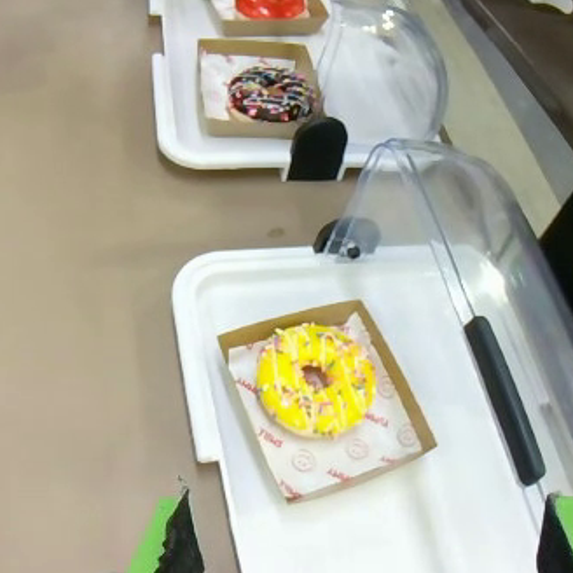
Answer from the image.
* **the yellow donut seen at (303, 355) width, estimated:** 9 cm
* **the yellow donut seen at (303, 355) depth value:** 49 cm
